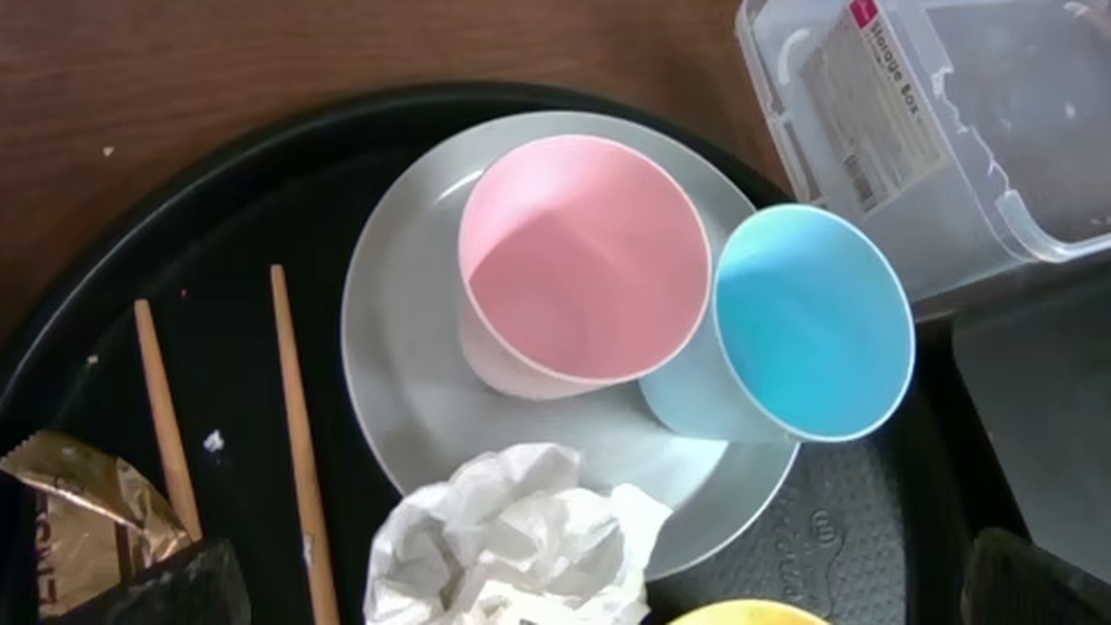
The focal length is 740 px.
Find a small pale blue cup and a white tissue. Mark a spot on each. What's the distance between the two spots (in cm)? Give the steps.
Small pale blue cup: pixel (788, 370), depth ≈ 26.5 cm
White tissue: pixel (509, 553), depth ≈ 21.8 cm
Gap in the image plane ≈ 10.6 cm
Depth gap = 26.5 - 21.8 = 4.7 cm
Straight-line distance = √(gap in the image plane² + depth gap²) = √(10.6² + 4.7²) = 11.6 cm
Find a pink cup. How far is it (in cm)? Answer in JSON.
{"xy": [550, 341], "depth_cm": 28.7}
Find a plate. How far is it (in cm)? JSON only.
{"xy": [434, 420], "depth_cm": 26.9}
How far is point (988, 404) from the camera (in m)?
0.36
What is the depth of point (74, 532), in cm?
21.1
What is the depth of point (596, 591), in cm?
21.5
